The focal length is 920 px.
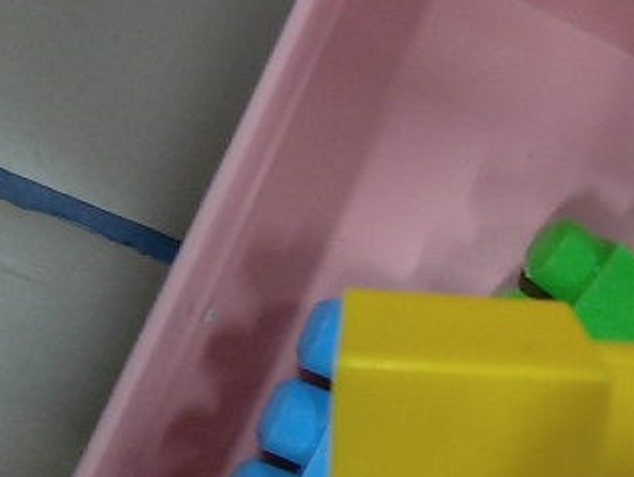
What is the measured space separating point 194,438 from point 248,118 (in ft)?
0.507

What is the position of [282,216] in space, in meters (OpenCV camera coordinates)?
(-0.013, -0.008, 0.346)

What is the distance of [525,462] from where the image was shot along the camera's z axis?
123mm

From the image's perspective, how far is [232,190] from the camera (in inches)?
10.48

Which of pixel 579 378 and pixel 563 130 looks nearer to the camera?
pixel 579 378

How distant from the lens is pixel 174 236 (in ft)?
1.142

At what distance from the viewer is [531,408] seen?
0.121 meters

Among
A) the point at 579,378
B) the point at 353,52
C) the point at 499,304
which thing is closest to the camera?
the point at 579,378

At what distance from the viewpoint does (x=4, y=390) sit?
13.92 inches

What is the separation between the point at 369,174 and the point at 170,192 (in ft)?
0.238

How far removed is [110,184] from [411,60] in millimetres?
118

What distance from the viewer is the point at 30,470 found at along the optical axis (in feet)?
1.172

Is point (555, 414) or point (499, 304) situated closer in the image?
point (555, 414)

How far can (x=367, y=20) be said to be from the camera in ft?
1.110

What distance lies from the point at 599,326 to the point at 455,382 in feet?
0.700

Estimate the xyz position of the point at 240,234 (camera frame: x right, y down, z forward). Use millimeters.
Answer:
(-28, -2, 345)

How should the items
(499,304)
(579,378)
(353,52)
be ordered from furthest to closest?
(353,52) → (499,304) → (579,378)

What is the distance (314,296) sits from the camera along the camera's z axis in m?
0.350

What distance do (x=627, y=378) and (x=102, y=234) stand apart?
0.248m

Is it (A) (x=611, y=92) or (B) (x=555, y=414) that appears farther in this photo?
(A) (x=611, y=92)

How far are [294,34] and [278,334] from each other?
0.462 feet

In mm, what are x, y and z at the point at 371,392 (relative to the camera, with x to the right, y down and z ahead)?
(7, 20, 123)

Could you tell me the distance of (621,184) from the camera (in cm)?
34.8
